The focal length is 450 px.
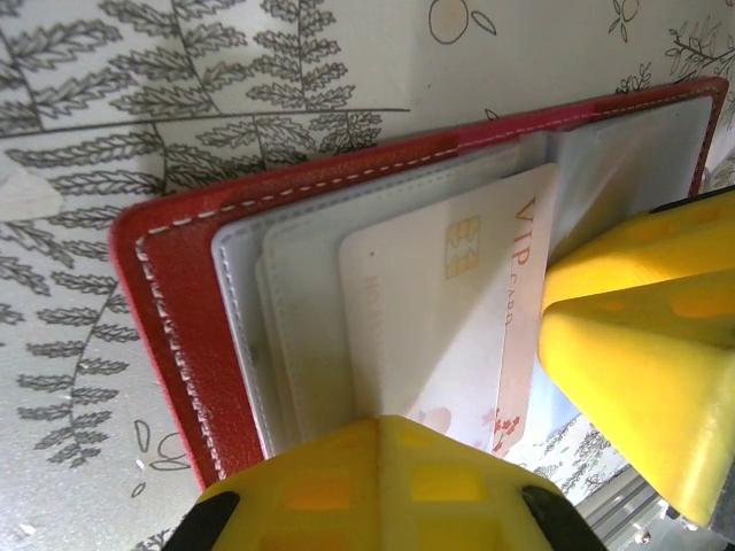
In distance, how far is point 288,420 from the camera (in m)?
0.081

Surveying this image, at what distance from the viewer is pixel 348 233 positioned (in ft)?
0.239

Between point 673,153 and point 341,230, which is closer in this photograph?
point 341,230

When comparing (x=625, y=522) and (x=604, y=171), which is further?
(x=625, y=522)

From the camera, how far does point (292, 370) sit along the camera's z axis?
77 mm

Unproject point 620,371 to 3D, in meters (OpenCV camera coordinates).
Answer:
(0.043, 0.017, 0.077)

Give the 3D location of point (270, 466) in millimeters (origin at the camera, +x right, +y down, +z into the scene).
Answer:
(-16, 30, 71)

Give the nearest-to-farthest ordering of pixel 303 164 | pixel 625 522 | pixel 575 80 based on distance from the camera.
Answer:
pixel 303 164 < pixel 575 80 < pixel 625 522

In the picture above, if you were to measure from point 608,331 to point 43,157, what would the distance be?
8.7cm

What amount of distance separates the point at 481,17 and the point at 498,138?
0.070ft

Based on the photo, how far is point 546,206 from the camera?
0.098m

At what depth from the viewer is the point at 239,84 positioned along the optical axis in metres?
0.061

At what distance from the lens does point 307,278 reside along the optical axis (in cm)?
7.2

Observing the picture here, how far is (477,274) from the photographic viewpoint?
9.4 centimetres

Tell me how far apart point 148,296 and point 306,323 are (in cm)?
2.4

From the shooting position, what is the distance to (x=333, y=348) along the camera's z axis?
0.262ft

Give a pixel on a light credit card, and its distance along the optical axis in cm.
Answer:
(438, 310), 9.1 cm

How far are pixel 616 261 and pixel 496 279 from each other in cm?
3.0
